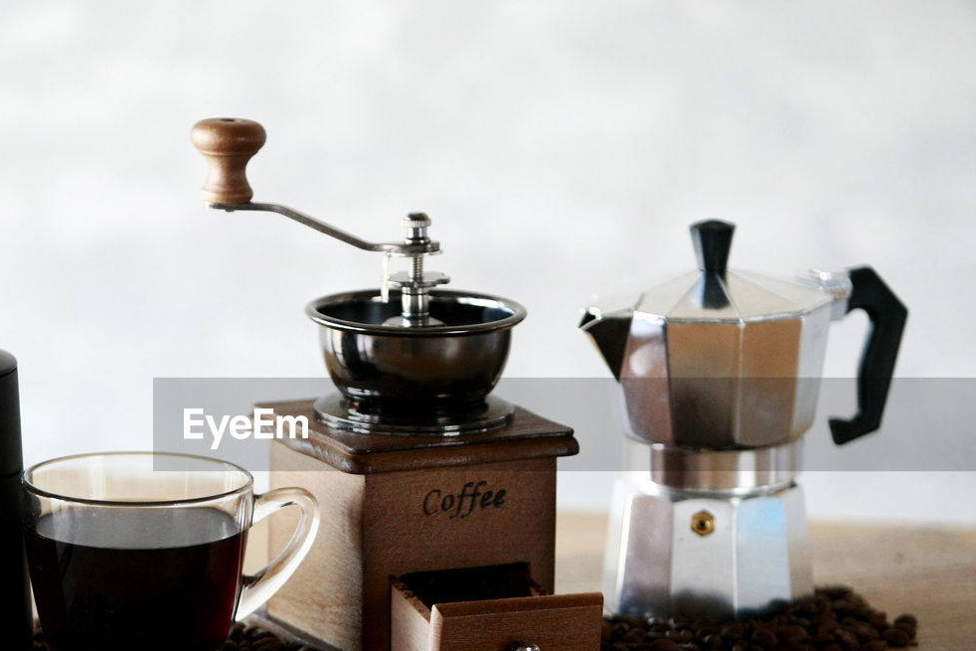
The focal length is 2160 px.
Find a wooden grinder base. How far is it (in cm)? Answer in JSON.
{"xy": [426, 535], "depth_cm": 88.7}
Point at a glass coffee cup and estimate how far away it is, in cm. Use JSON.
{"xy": [147, 563], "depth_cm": 82.0}
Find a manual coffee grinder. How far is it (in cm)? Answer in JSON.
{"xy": [420, 475], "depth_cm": 87.7}
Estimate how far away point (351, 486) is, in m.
0.88
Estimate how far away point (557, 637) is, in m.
0.83
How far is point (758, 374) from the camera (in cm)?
92.7
